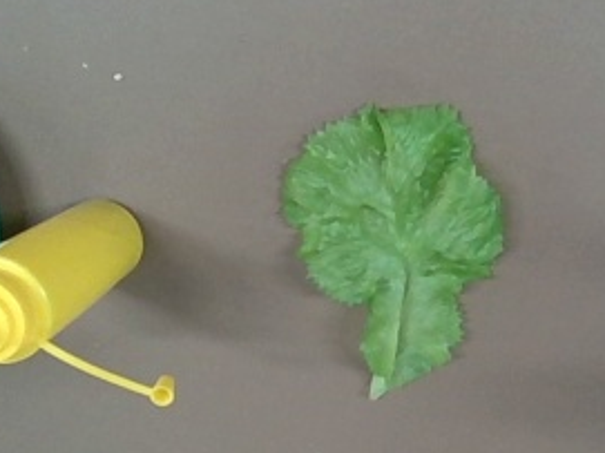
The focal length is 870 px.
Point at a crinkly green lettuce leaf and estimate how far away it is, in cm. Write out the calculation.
Position in the image: (387, 199)
Edge pixels: (346, 118), (458, 342)
Apparent span = √((458 - 346)² + (342 - 118)²) = 250 px
Real span ≈ 14.2 cm
Distance from the camera = focal length × real span / apparent span = 870 × 14.2 / 250 = 49.4 cm
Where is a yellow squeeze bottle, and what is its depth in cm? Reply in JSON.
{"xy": [5, 300], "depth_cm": 34.8}
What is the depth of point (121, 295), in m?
0.50
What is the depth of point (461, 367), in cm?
51.1
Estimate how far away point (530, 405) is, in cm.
51.7
